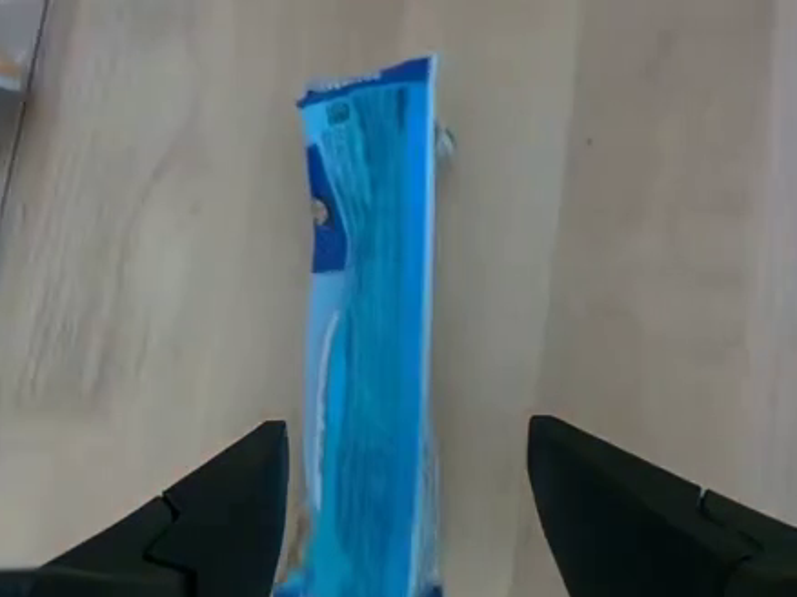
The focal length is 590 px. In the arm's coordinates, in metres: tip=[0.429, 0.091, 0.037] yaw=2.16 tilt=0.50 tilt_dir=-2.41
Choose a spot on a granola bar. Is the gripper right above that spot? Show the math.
Granola bar: pixel (373, 346)
Where the gripper would land: (404, 433)
Offset right in the image ~ -0.007 m
Offset up in the image ~ 0.020 m
Image right, in the arm's axes = (cos(yaw), sin(yaw)) = (cos(2.16), sin(2.16)) = (-0.556, 0.831)
Image up, in the arm's axes = (-sin(yaw), cos(yaw)) = (-0.831, -0.556)
Move = offset right * image right + offset up * image up = -0.007 * (-0.556, 0.831) + 0.020 * (-0.831, -0.556) = (-0.013, -0.017) m
Goal = tip + move = (0.429, 0.091) + (-0.013, -0.017) = (0.416, 0.074) m
Length of the move = sqrt((-0.013)**2 + (-0.017)**2) = 0.021 m
Lined up (within 0.02 m)? 0.021 >= 0.02, so no
